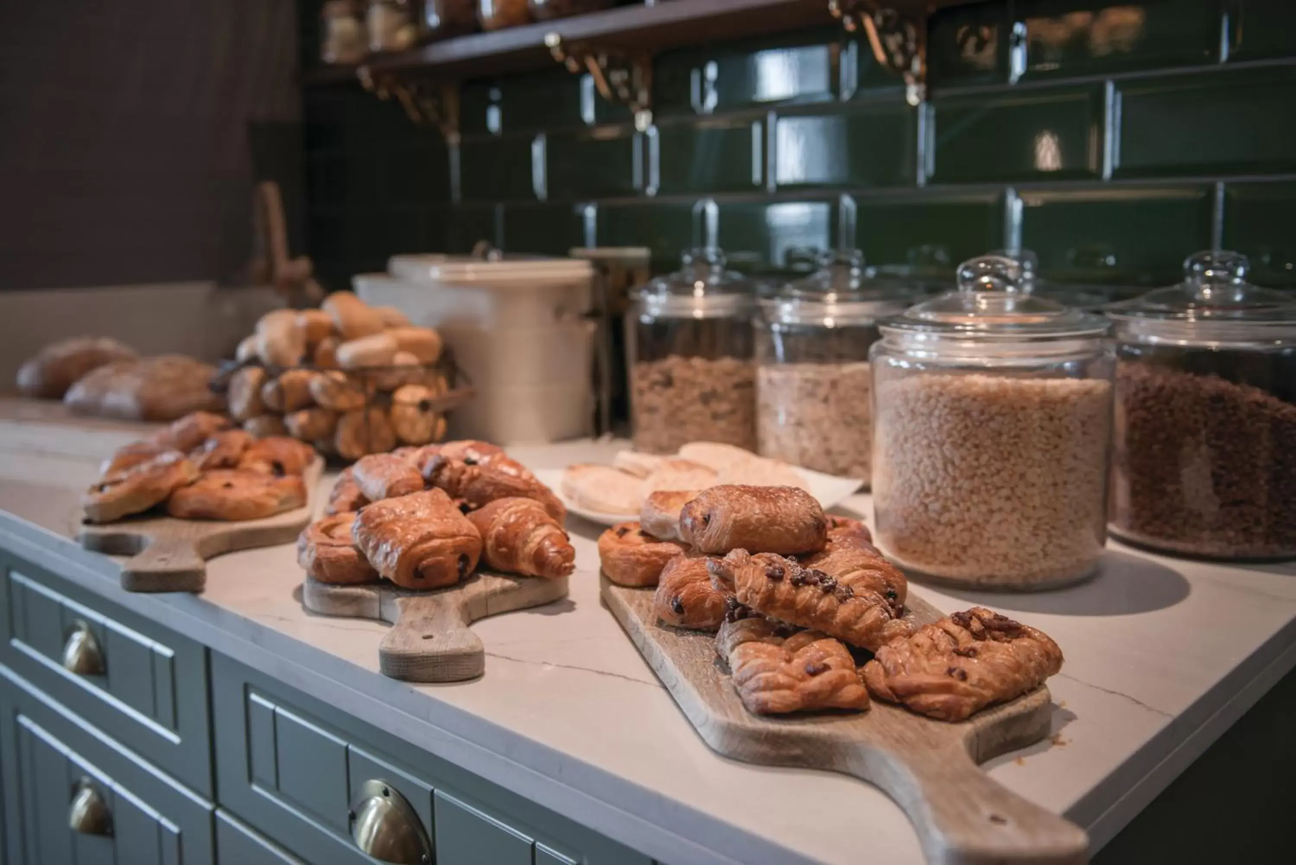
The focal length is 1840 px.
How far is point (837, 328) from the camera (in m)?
1.89
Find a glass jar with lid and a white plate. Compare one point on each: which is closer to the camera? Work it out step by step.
Glass jar with lid: at (992, 435), depth: about 154.2 cm
White plate: at (815, 481), depth: about 181.4 cm
Depths: 154.2 < 181.4
Closer: glass jar with lid
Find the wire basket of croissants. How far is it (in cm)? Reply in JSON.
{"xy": [344, 380], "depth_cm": 204.7}
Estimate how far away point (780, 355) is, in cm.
192.4
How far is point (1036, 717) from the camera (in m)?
1.27
